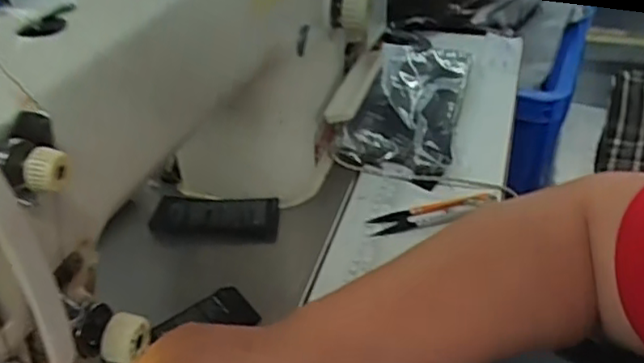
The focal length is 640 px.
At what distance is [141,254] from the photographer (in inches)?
19.82

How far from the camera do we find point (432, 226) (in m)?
0.485

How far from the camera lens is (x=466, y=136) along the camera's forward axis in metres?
0.575

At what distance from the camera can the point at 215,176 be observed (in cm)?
51.2

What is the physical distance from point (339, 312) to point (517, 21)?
0.646 meters

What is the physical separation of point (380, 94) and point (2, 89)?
0.375 m

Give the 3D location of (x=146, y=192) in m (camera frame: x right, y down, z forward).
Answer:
(-0.145, 0.009, 0.527)

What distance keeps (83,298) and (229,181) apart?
9.67 inches

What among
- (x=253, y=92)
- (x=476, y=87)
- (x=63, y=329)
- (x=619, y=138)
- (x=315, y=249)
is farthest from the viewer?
(x=619, y=138)

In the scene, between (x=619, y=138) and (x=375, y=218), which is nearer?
(x=375, y=218)

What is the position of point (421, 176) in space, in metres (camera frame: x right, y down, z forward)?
(0.082, -0.004, 0.525)

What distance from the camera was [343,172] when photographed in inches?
21.67

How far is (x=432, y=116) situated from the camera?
56.6 centimetres

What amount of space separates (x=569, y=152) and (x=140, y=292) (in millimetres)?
802

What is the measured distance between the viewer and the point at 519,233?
408 millimetres

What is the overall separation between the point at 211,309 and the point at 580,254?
0.240 metres

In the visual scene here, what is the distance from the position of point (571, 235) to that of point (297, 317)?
17.8cm

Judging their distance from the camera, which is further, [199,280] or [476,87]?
[476,87]

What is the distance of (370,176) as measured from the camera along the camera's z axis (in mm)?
535

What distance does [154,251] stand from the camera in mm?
500

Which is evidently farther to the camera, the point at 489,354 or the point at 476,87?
the point at 476,87

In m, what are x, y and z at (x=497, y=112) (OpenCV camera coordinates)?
(0.172, -0.068, 0.626)

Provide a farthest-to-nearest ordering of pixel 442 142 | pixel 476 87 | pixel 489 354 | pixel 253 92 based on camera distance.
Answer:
pixel 476 87, pixel 442 142, pixel 253 92, pixel 489 354
